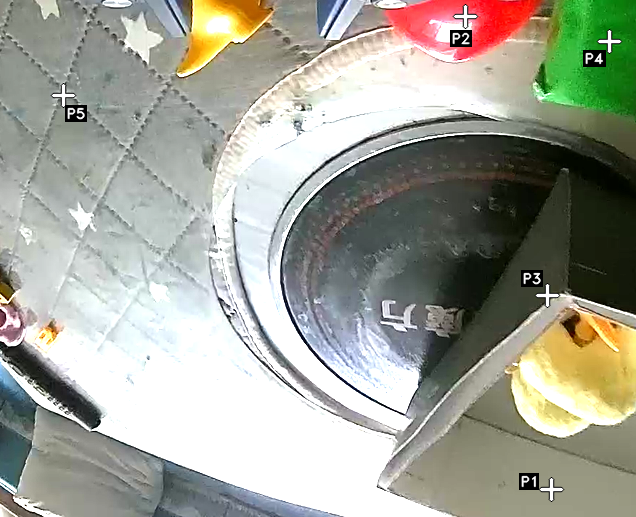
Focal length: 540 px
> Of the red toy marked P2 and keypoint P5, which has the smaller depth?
The nearer one is the red toy marked P2.
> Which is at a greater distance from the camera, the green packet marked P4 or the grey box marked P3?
The grey box, I'd say.
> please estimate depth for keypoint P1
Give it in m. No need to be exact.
0.30 meters.
